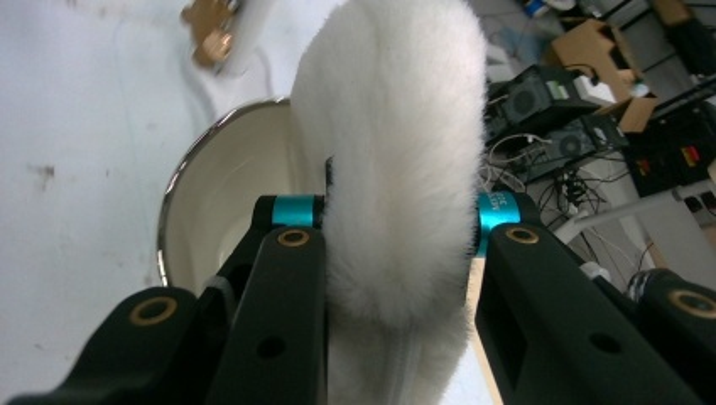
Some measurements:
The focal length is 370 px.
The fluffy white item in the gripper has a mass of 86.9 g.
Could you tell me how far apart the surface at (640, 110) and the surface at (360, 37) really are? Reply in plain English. Best guess: 256.2 centimeters.
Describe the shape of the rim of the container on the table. The rim is curved and looks round.
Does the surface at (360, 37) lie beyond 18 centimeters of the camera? No
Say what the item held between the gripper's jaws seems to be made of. It seems to be made of soft, fluffy fabric like faux fur.
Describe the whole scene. A black gripper with teal bands holds a fluffy white item above a pale work surface, next to a cream container with a shiny rim. In the background, there are black electronic devices, tangled cables and a brown cardboard box on the floor.
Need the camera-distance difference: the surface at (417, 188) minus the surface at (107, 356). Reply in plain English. That's about 3.1 centimeters.
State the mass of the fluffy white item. 86.9 g
